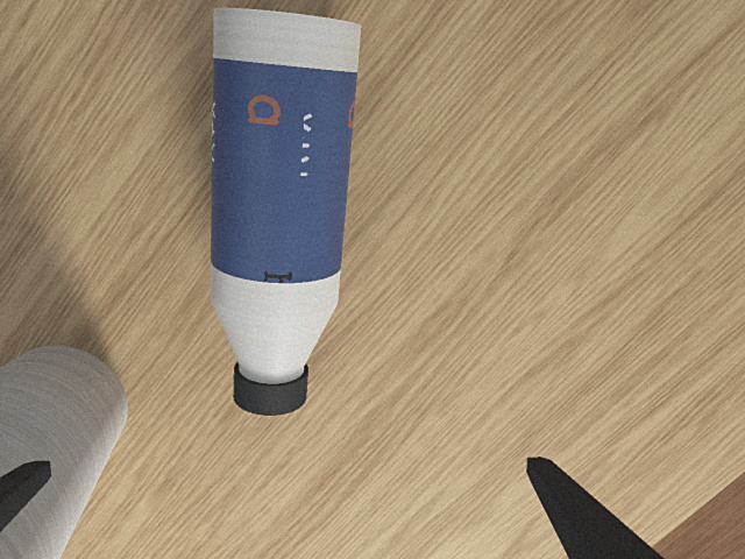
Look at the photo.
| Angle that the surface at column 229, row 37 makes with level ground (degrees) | 40 |
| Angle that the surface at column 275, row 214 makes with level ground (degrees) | 5 |
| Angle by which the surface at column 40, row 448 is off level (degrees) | 84 |
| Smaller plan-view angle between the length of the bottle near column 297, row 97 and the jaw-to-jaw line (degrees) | 84 |
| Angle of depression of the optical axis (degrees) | 71 |
